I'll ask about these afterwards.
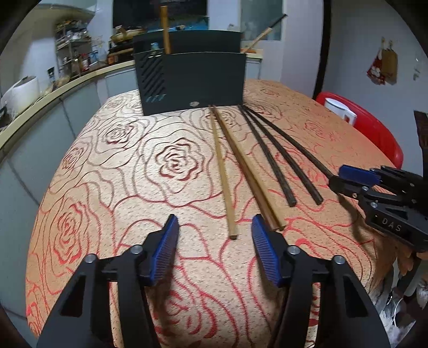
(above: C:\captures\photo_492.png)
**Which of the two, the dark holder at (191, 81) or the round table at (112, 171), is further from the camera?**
The dark holder

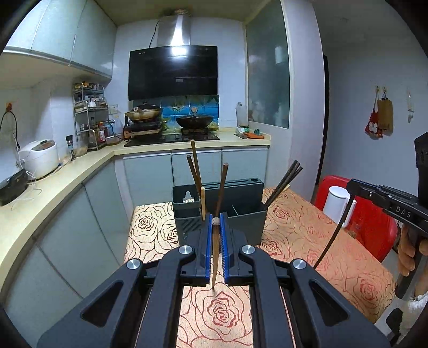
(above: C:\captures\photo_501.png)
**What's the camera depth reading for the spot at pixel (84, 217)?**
0.613 m

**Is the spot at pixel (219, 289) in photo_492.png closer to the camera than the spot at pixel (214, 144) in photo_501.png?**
Yes

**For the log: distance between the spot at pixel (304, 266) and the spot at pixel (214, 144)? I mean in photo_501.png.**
1.139 m

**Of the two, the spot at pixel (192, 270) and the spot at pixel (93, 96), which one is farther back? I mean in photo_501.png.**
The spot at pixel (93, 96)

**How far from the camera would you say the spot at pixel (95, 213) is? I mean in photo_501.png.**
0.729 m

